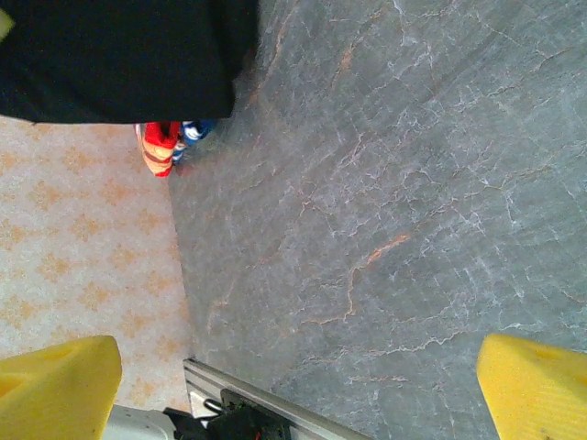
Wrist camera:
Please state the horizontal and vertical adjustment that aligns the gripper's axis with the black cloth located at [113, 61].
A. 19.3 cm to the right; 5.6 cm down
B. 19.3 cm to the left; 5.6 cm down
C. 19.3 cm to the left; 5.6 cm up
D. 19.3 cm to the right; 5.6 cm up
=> C. 19.3 cm to the left; 5.6 cm up
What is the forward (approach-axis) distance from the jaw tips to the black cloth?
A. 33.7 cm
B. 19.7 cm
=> A. 33.7 cm
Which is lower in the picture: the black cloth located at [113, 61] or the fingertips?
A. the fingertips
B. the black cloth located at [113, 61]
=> A. the fingertips
